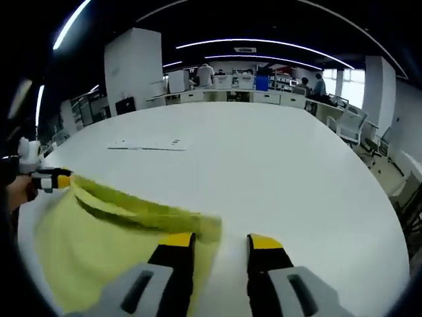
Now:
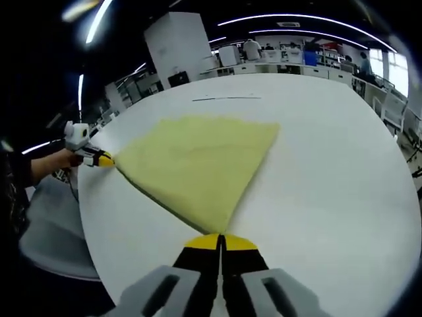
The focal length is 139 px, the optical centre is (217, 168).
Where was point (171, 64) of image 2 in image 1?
[120, 87]
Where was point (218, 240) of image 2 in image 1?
on the gripper
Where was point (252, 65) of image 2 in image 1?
[200, 91]
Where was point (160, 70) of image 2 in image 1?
[110, 94]
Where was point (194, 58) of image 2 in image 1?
[144, 82]
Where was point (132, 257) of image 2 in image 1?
out of view
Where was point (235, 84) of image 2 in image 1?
[164, 121]
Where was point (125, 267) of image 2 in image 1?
out of view
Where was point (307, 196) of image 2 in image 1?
out of view
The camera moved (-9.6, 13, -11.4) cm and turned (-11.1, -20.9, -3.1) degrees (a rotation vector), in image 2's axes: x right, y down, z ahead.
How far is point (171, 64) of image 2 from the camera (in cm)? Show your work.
In image 1: (120, 87)
Lens distortion: too large to triangulate
Estimated depth ~ 232.5 cm
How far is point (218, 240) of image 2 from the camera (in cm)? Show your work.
In image 1: it moves with the camera, so can't triangulate
Estimated depth ~ 10.0 cm
